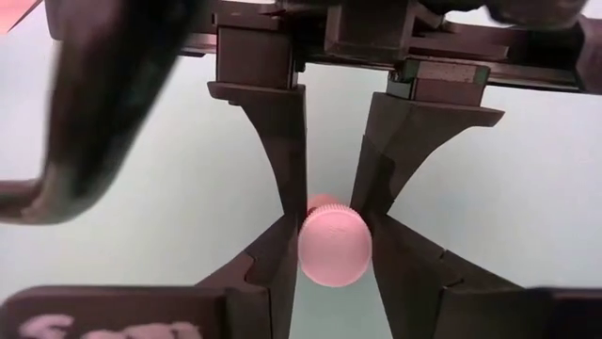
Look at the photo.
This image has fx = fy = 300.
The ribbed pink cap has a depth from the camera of 9.9 centimeters.
